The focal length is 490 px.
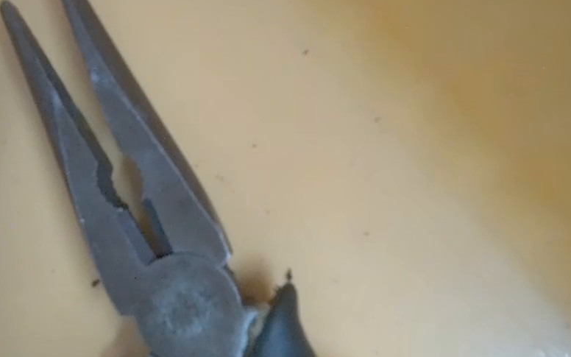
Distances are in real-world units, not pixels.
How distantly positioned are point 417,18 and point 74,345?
0.09 meters

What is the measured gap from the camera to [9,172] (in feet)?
0.29

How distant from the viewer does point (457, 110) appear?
0.10 metres

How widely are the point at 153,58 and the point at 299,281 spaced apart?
48mm

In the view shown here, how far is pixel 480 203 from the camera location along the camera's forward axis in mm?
97

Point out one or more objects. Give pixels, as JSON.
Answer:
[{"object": "yellow-black needle-nose pliers", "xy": [176, 235]}]

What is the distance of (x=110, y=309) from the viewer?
94 mm

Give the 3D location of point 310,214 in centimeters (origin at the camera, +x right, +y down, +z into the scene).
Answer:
(0.4, 0.6, 9.4)

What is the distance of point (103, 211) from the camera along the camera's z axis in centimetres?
8.9

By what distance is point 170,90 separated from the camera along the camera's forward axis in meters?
0.09

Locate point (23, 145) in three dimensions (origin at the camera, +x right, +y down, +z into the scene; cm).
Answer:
(-5.1, -0.6, 8.9)

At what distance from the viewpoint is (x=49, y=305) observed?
3.53 inches

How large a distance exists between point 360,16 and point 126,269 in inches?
2.37

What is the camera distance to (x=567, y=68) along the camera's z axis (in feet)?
0.32

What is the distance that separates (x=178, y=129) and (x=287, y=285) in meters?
0.03
